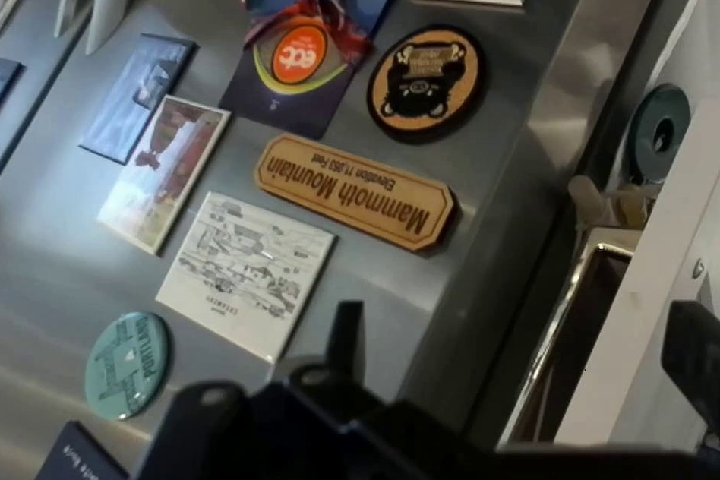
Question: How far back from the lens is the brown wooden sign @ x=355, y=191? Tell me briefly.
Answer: It's 10 inches away.

